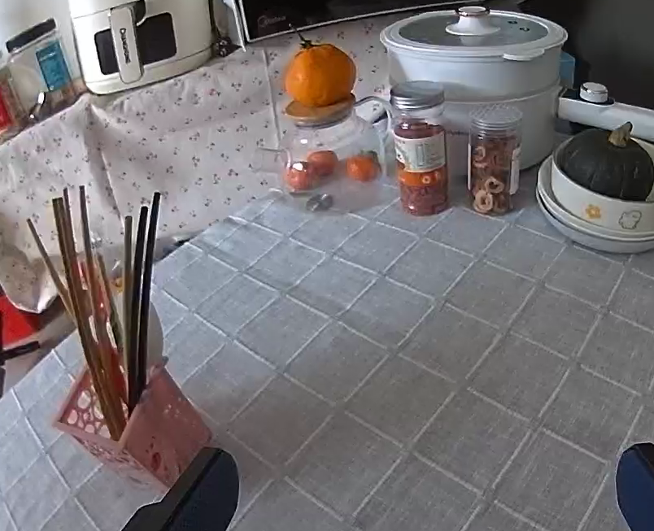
1. Compare the depth of pixel x=110, y=131 and the pink perforated utensil basket near x=134, y=426. Which is farther?
pixel x=110, y=131
2. Work out how far pixel x=104, y=91 is from the camera's viewpoint. Round it.
approximately 73 cm
3. How far back from pixel x=82, y=304 is pixel x=620, y=101 along the optical axis? Round it.
approximately 43 cm
4. How much further from the camera does pixel x=632, y=300 appear to be than pixel x=486, y=457? Round it.
approximately 8 cm
5. Checking: how far is pixel x=479, y=191 from my camera right now? Round it.
approximately 55 cm
6. How far apart, point to point, are the pink perforated utensil basket near x=134, y=426 and pixel x=110, y=131? Round it.
approximately 59 cm
